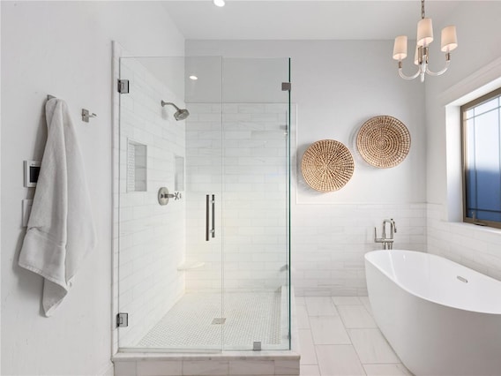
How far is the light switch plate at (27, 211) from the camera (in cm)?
132.0
